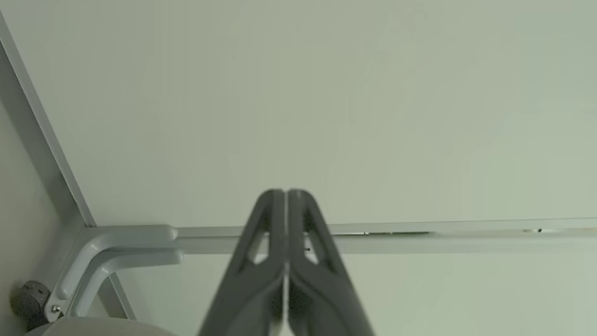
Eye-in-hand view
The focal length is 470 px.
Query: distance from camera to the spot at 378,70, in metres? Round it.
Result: 0.67
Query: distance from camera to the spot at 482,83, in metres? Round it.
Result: 0.68
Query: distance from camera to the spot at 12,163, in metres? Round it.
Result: 0.74
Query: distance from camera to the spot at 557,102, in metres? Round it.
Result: 0.70
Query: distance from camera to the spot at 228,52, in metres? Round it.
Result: 0.65
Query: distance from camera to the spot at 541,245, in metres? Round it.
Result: 0.87
